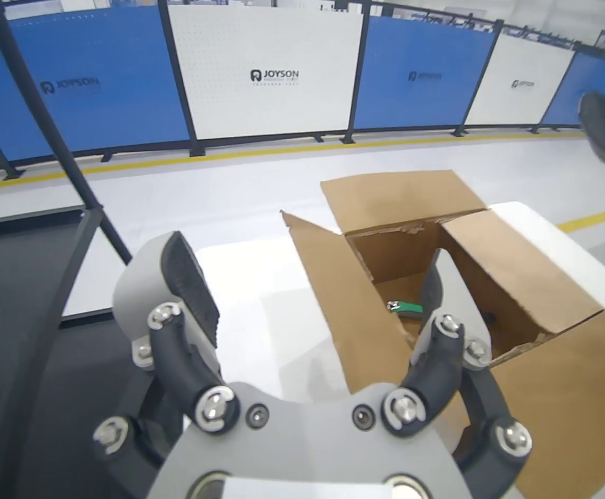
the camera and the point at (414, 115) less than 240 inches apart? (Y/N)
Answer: Y
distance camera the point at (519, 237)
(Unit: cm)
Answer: around 40.2 centimetres
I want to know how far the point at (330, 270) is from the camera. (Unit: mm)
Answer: around 258 millimetres
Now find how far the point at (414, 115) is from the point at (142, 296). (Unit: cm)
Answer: around 309.4 centimetres
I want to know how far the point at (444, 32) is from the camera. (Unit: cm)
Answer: around 197.3 centimetres
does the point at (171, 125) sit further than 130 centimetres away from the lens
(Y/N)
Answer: Y
